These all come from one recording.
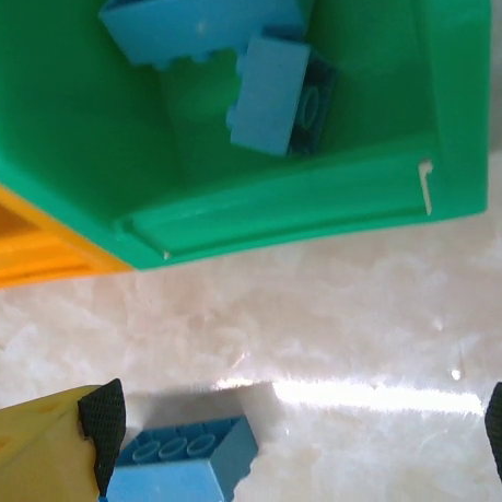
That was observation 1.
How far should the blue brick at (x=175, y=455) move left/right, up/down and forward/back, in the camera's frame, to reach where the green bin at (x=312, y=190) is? right 5.8cm / up 10.7cm / back 6.7cm
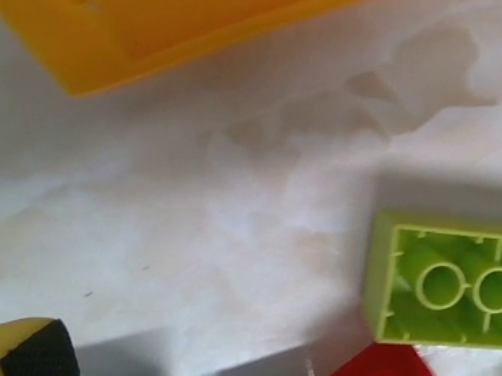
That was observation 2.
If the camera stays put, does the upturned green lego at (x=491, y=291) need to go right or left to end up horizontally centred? left
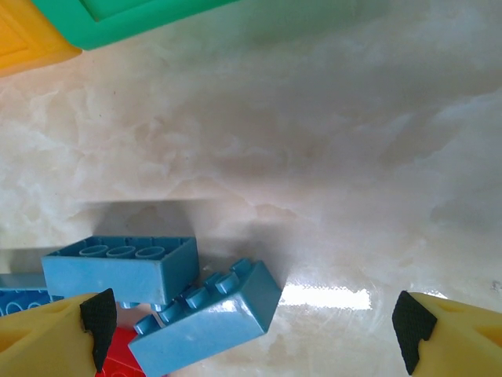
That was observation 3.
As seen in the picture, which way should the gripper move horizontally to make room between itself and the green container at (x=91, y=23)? right
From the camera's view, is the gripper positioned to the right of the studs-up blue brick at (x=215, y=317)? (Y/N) Y
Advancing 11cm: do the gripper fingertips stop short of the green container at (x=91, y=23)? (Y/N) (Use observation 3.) N
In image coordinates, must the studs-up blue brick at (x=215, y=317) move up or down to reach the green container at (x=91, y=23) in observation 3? up
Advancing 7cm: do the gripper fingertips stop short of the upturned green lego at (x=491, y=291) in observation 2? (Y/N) N
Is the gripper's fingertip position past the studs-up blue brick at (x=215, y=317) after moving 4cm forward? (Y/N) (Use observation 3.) Y
